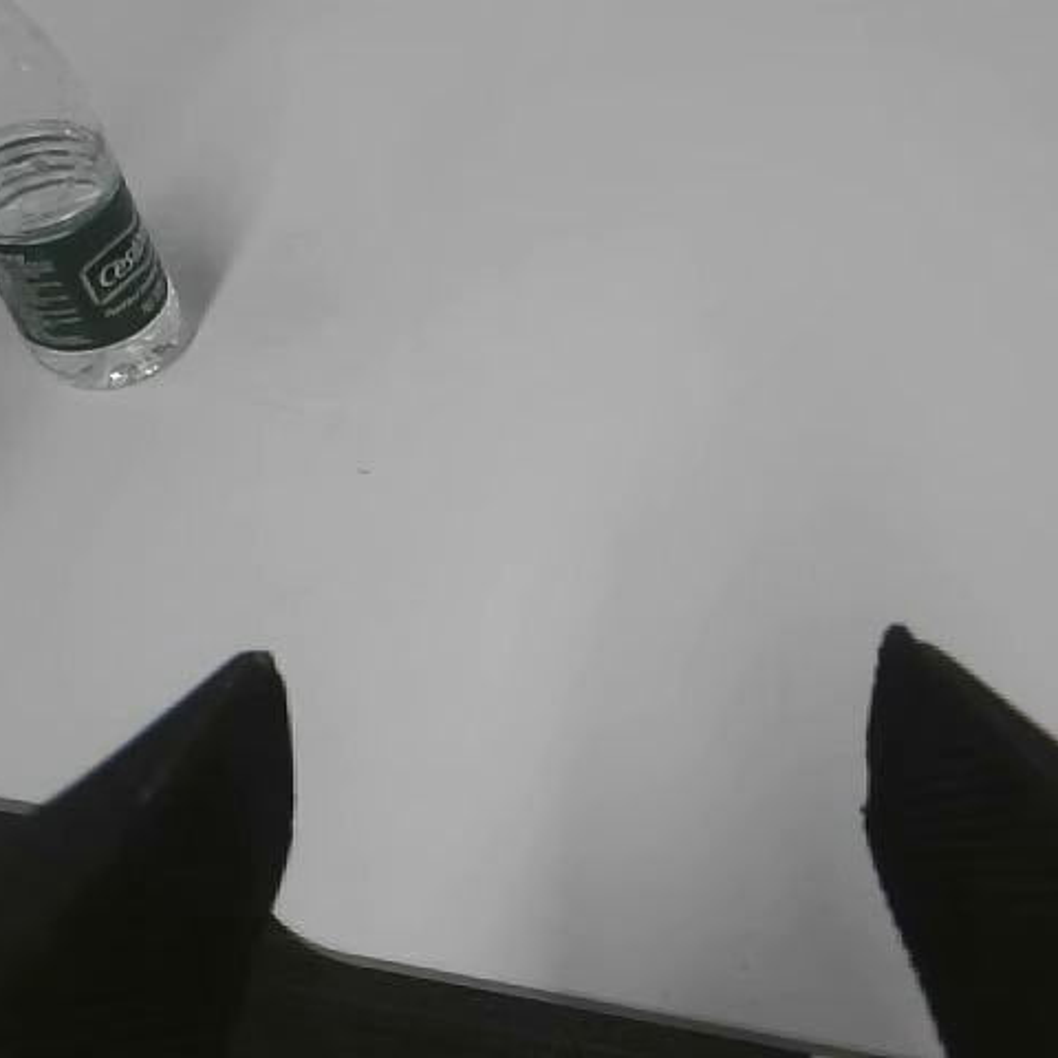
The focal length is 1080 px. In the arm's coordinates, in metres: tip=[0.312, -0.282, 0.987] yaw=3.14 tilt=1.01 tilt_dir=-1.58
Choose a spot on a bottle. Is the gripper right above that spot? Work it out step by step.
Bottle: at (58, 212)
Going straight down, the gripper lands at: (559, 1008)
Gap right in the image ≈ -0.167 m
Gap up in the image ≈ 0.235 m
Image right, in the arm's axes = (cos(yaw), sin(yaw)) = (cos(3.14), sin(3.14)) = (-1.000, 0.002)
Image up, in the arm's axes = (-sin(yaw), cos(yaw)) = (-0.002, -1.000)
Move = gap right × image right + gap up × image up = -0.167 × (-1.000, 0.002) + 0.235 × (-0.002, -1.000) = (0.167, -0.235) m
New position = tip + move = (0.312, -0.282) + (0.167, -0.235) = (0.479, -0.517) m
Length of the move = √(0.167² + (-0.235)²) = 0.288 m
Lined up (within 0.02 m)? 0.288 ≥ 0.02, so no
